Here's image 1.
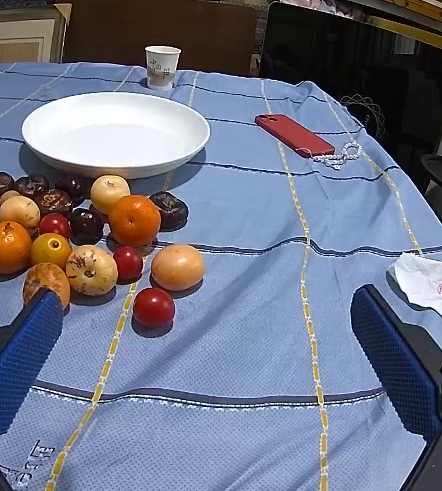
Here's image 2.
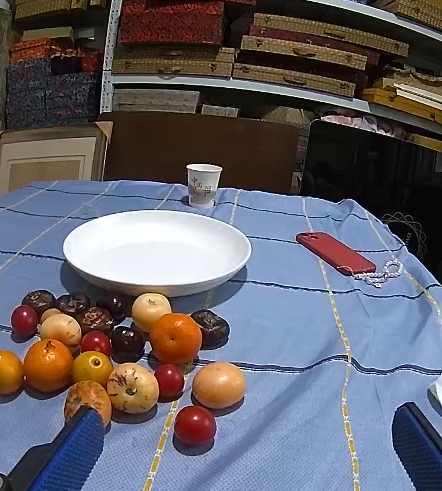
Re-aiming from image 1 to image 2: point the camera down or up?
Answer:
Up.
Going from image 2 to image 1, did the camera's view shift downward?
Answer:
Yes.
